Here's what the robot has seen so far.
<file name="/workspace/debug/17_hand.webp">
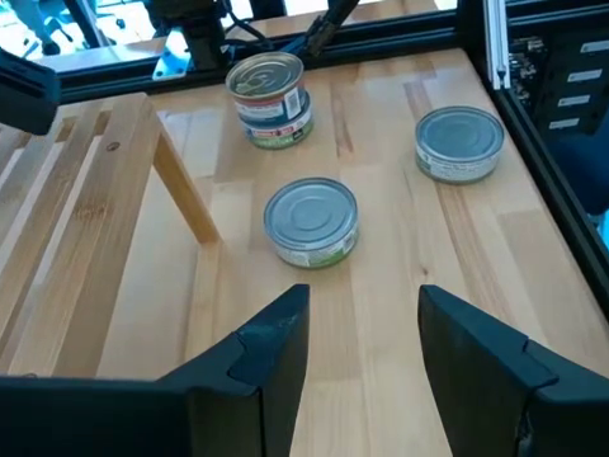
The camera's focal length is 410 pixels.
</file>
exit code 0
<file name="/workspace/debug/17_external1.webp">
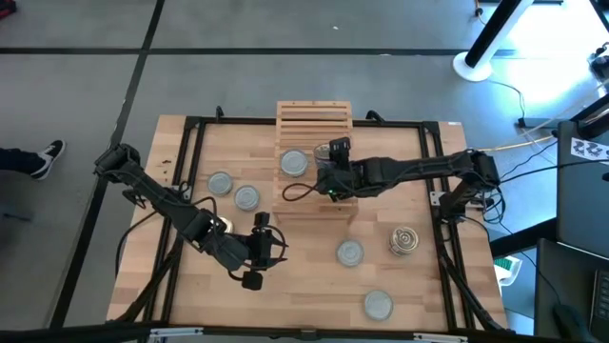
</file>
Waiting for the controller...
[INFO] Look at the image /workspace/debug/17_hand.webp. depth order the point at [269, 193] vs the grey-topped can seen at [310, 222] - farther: The point at [269, 193].
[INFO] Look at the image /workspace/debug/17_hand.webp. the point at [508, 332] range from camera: 75 mm.
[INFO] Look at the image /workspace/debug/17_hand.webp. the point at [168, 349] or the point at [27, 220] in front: The point at [27, 220].
